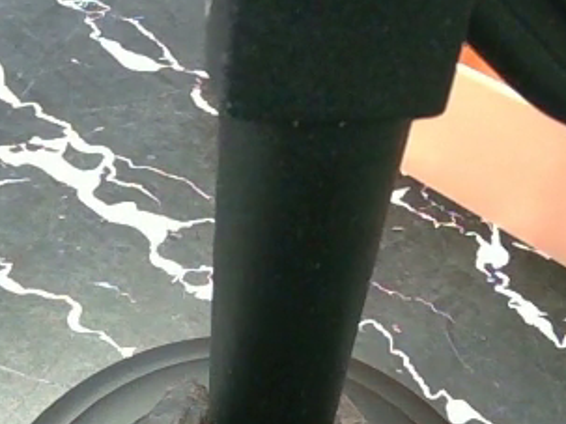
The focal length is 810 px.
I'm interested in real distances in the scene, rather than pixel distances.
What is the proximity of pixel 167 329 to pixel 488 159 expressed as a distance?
10.3cm

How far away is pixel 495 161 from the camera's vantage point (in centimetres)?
23.1

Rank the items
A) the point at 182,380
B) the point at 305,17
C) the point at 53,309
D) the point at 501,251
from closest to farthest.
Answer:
the point at 305,17 → the point at 182,380 → the point at 53,309 → the point at 501,251

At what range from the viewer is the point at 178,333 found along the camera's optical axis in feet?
0.663

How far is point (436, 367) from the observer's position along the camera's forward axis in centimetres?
20.2

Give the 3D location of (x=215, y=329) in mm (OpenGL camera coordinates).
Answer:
(-8, -13, -90)

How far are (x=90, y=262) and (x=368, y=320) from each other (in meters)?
0.076

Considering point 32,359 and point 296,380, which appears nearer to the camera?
point 296,380

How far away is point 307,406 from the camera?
9.3 cm

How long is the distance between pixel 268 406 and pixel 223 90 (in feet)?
0.137

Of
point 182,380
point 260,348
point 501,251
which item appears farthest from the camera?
point 501,251

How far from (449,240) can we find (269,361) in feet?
0.514

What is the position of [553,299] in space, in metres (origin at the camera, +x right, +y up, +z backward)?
(0.075, -0.025, -0.223)

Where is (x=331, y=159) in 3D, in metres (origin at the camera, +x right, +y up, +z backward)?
(0.004, 0.004, -0.069)

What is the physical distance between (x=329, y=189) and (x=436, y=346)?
14.5cm

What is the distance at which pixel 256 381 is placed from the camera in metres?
0.090

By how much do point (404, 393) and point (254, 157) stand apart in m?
0.127

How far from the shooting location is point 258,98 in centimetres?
6.5

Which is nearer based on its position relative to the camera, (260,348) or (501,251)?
(260,348)

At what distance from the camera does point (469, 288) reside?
223 millimetres

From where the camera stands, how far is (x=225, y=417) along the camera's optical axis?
9.7 cm

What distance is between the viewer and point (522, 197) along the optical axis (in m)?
0.231

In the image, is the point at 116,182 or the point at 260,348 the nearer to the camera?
the point at 260,348
